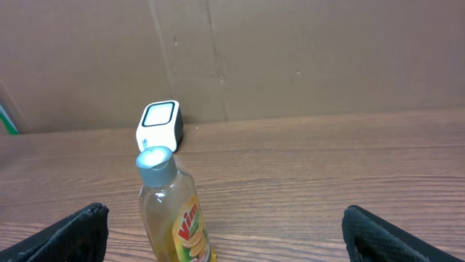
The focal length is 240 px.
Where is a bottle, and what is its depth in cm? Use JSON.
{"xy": [173, 220], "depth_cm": 20.6}
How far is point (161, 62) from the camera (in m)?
0.628
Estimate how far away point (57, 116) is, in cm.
79.9
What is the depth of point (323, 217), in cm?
31.5
